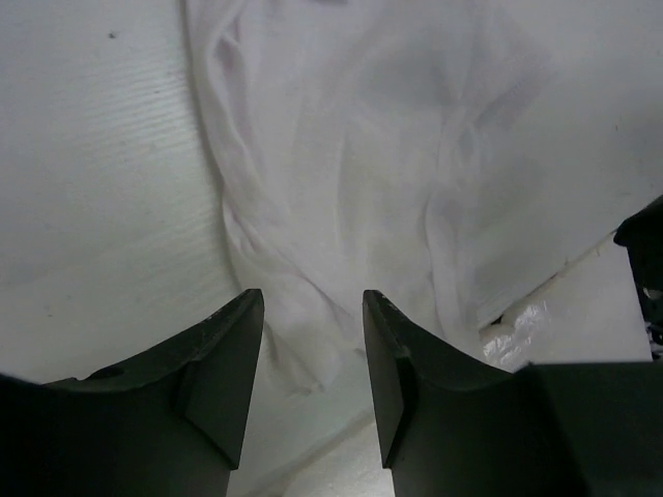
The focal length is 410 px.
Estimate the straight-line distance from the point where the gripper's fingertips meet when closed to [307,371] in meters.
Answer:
0.07

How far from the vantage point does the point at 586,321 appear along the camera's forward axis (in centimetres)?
30.0

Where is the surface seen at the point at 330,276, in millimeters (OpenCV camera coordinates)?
(4, 12, 210)

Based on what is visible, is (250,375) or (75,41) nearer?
(250,375)

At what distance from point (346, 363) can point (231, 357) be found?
118mm

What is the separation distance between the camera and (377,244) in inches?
8.75

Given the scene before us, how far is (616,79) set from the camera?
317 millimetres

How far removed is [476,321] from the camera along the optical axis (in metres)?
0.26

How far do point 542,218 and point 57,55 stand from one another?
0.29 m

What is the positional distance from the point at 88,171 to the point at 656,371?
18.2 cm

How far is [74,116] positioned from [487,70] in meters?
0.23

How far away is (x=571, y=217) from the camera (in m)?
0.30

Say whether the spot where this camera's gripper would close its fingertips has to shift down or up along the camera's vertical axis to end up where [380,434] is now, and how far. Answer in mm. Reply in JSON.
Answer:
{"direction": "down", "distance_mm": 35}

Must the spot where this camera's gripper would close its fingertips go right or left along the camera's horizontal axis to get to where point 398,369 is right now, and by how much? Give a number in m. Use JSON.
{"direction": "right", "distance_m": 0.020}

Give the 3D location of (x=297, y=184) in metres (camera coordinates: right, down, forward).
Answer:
(-0.013, -0.034, 0.201)

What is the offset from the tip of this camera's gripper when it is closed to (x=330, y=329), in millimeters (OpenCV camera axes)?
(9, 23, 62)

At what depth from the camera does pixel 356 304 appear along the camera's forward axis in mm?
218

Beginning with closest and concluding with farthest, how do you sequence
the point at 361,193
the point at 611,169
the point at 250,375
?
1. the point at 250,375
2. the point at 361,193
3. the point at 611,169

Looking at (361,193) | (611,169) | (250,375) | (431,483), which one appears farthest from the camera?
(611,169)

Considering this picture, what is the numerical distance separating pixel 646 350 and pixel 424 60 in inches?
12.30

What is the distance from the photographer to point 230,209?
7.35 inches

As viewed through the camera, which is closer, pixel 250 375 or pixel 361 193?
pixel 250 375

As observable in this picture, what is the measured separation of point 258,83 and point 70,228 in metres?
0.10

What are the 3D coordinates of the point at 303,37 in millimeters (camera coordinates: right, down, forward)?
(-10, -108, 200)

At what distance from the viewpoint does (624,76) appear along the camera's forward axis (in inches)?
12.64

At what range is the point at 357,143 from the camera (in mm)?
215

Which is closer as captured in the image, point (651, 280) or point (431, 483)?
point (431, 483)
